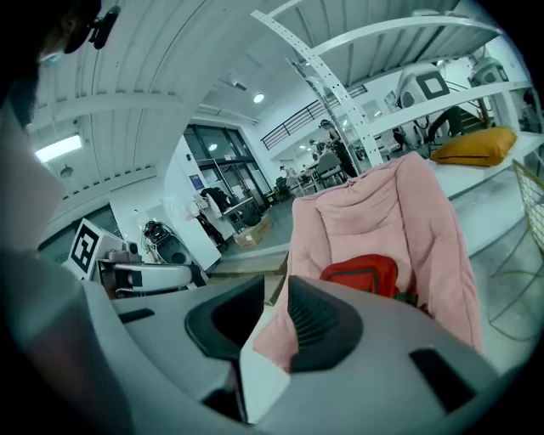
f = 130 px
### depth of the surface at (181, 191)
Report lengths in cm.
265.6 cm or so.

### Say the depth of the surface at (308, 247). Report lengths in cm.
55.8 cm.

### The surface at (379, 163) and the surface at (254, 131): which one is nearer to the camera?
The surface at (379, 163) is nearer the lens.

